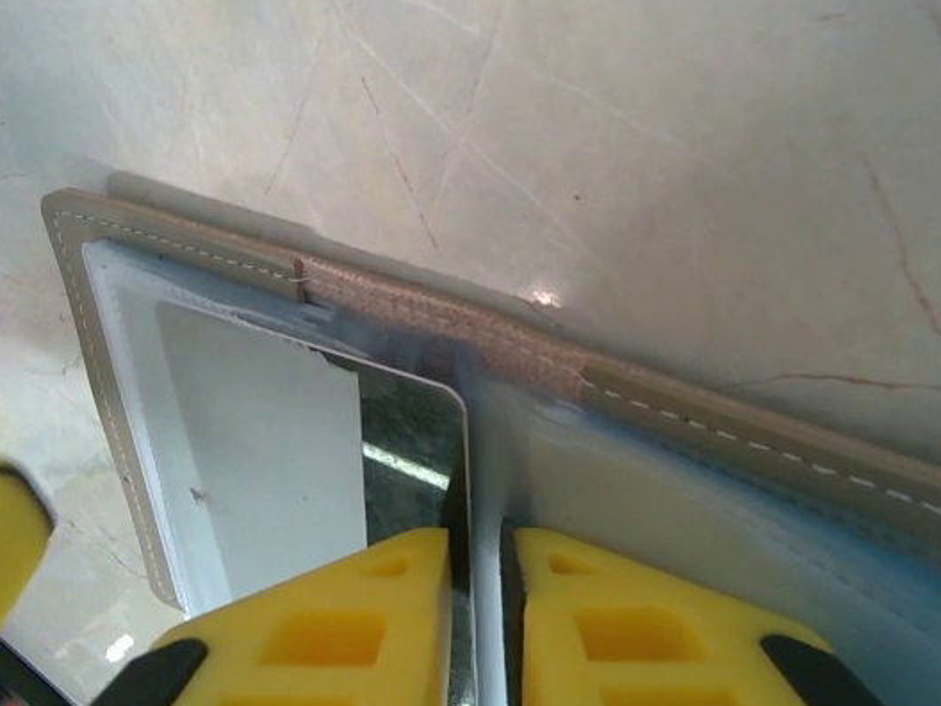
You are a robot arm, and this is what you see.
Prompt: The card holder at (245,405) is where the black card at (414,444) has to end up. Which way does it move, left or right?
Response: Left

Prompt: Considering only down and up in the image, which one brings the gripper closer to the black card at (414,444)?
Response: Up

